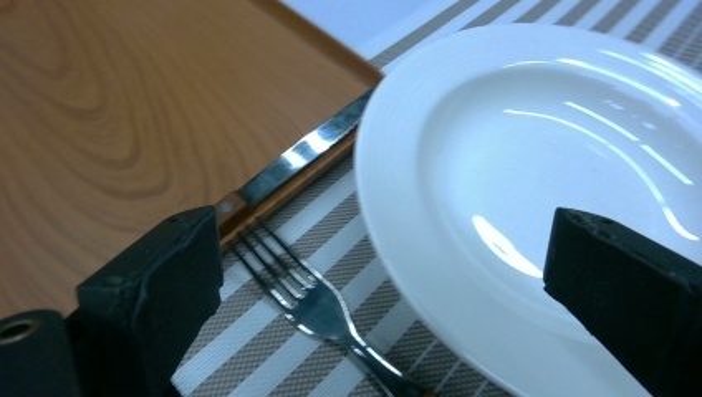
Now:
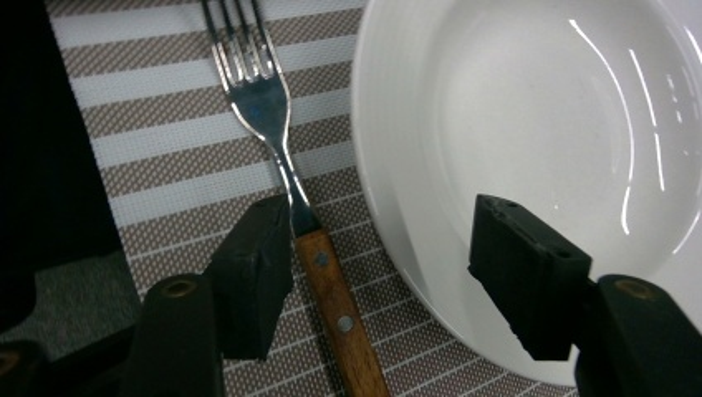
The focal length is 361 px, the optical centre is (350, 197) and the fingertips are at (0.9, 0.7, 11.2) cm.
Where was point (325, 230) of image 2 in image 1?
[430, 391]
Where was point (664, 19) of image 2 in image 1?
[568, 69]
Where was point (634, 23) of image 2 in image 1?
[555, 83]
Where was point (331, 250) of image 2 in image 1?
out of view
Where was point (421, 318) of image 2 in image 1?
out of view
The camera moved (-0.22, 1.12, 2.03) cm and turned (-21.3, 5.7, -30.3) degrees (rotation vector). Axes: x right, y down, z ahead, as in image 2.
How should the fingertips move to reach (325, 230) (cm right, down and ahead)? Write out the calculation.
Match in image 1: (430, 391)
Lens distortion: small, but the parallax is too slight for a reliable depth
Estimated depth ≈ 14.2 cm
Right of the camera = (x − centre x) × depth / focal length = (325 − 350) × 14.2 / 361 = -1.0 cm
Down from the camera = (y − centre y) × depth / focal length = (230 − 197) × 14.2 / 361 = 1.3 cm
From the fingertips = (right, down, depth) − fingertips = (-1.0, 1.3, 14.2) − (0.9, 0.7, 11.2) = (-1.9, 0.6, 3.0) cm
Between the fingers? no
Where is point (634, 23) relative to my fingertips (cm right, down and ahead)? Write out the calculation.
Match in image 1: (555, 83)
Lens distortion: small
With the camera's turn undone = (555, 83) rotated by (21.3, -5.7, 30.3) degrees = (602, 60)
Parallax in y = 60 − 23 = 37 px
Pixels from centre = 60 − 197 = -137 px
Depth = (focal length × move down − pixels from centre × move ahead) / parallax = (361 × 1.12 − (-137) × 2.03) / 37 = (404.32 − (-278.11)) / 37 = 682.43 / 37 = 18.4 cm
Right of the camera ≈ 14.7 cm
Down from the camera ≈ -9.0 cm
From the fingertips = (right, down, depth) − fingertips = (14.7, -9.0, 18.4) − (0.9, 0.7, 11.2) = (13.8, -9.7, 7.2) cm
Between the fingers? no
